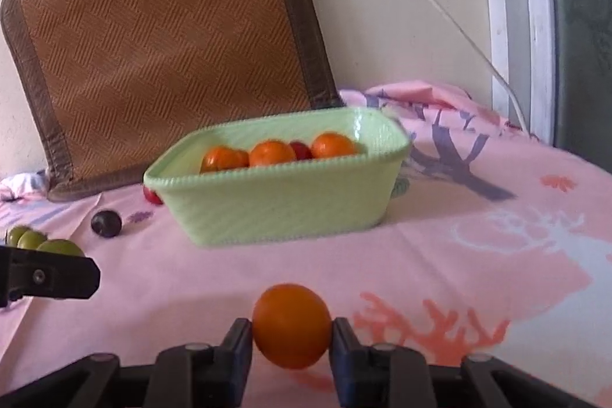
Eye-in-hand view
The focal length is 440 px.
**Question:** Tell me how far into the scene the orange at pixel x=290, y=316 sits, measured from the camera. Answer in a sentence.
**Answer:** That's 126 millimetres.

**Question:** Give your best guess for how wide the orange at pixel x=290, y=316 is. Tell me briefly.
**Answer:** Probably around 24 millimetres.

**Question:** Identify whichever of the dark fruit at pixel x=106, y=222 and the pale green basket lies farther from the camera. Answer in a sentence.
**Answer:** It would be the dark fruit.

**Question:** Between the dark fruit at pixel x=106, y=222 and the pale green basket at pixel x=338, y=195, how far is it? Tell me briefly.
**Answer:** About 179 millimetres.

